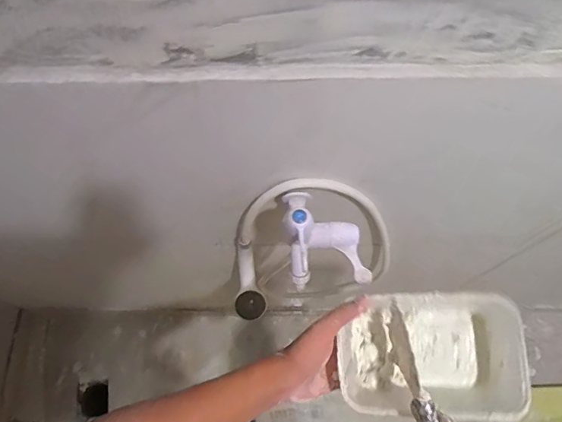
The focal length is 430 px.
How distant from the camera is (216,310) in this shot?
1363 millimetres

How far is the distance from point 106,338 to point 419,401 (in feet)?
3.768

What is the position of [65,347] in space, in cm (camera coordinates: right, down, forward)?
(-67.6, 42.7, 126.8)

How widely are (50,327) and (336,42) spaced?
49.68 inches

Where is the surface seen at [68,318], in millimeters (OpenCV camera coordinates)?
(-666, 336, 1272)

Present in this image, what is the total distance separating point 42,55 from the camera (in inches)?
15.81

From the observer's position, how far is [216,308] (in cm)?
136.0

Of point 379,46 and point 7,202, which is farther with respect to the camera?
point 7,202

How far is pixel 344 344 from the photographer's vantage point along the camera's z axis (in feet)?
1.589

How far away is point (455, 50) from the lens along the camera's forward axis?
16.75 inches

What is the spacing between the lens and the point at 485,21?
0.400m

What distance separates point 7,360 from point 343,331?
1.224 metres

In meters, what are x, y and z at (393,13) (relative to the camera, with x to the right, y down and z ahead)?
(0.093, -0.167, 0.384)

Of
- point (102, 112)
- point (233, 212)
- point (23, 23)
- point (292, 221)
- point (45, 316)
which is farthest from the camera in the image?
point (45, 316)

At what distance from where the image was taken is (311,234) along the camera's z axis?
59.1cm

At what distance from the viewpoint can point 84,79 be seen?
16.44 inches

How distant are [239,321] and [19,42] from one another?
1119mm

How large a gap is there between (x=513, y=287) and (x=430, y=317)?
0.889m

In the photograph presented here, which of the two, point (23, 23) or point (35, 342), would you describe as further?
point (35, 342)

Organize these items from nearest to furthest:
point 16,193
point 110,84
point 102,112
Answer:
point 110,84, point 102,112, point 16,193

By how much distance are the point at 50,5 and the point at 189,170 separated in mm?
272

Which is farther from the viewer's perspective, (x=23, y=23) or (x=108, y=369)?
(x=108, y=369)

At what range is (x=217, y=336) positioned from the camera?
1371 millimetres
